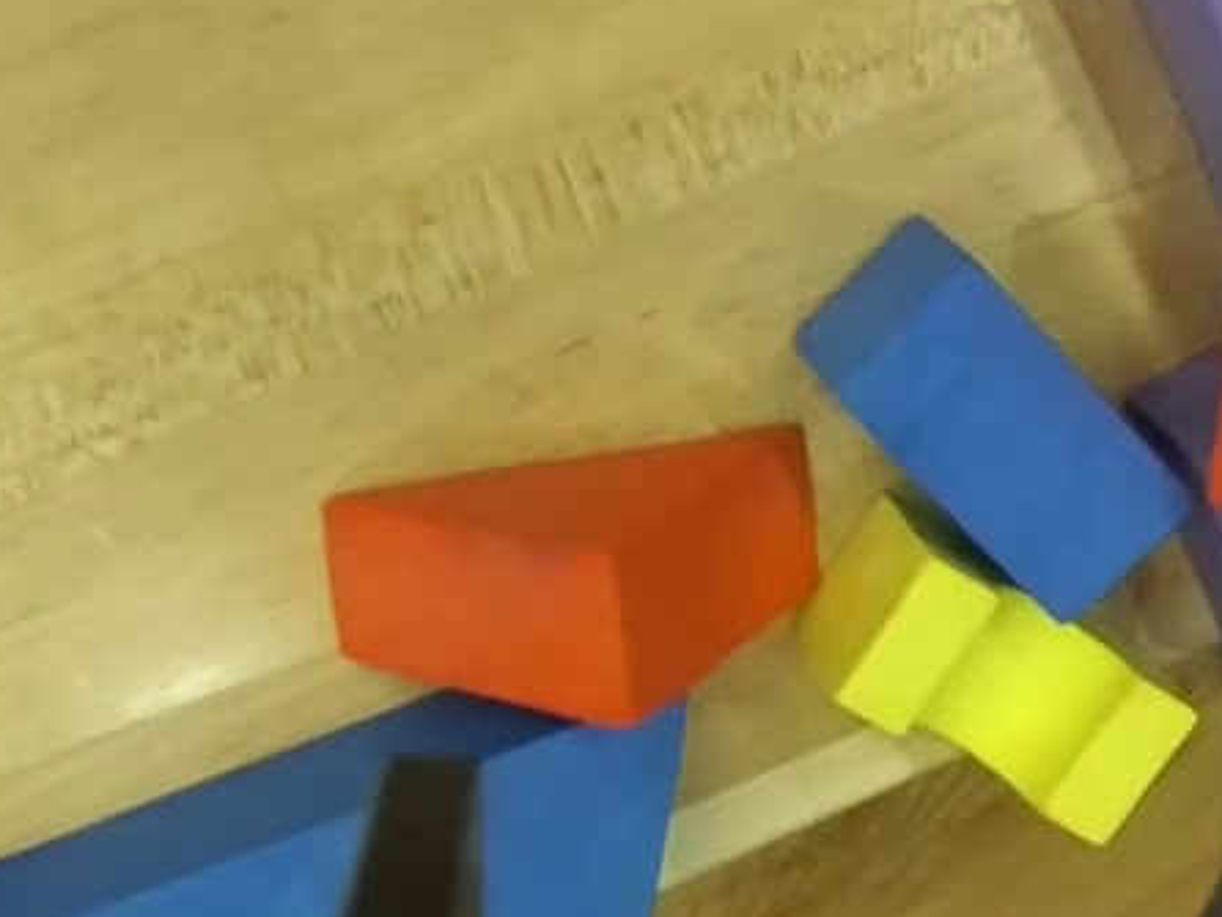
**Consider the blue wedge. Is the blue block @ (x=995, y=413) to its right or its left in the image?**
Right

**Image-space vertical direction of the blue block @ (x=995, y=413) relative to the blue wedge: up or down?**
Up

**In the image, should the blue block @ (x=995, y=413) move up or down to reach the yellow block @ (x=1009, y=676)?**
Down

**how far and which way, in camera directions (left/right, up/down, forward/back), is the triangular block @ (x=569, y=575) from the blue wedge @ (x=278, y=868)? In cm, please. No need to be exact.**
Right 6 centimeters; up 6 centimeters; back 2 centimeters

**If the robot picked up the triangular block @ (x=569, y=575), which horizontal direction would it need to carry it to reach the yellow block @ (x=1009, y=676)?**
Right

